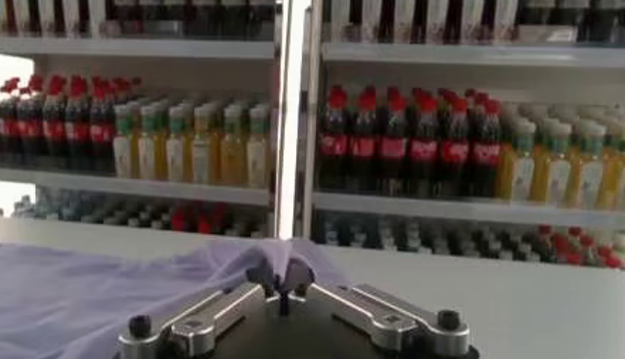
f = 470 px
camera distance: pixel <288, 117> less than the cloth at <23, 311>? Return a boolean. false
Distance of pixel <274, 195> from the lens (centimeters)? 106.8 cm
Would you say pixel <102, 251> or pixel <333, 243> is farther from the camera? pixel <333, 243>
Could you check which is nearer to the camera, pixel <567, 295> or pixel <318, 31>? pixel <567, 295>
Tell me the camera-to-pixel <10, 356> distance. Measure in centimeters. 36.4 cm
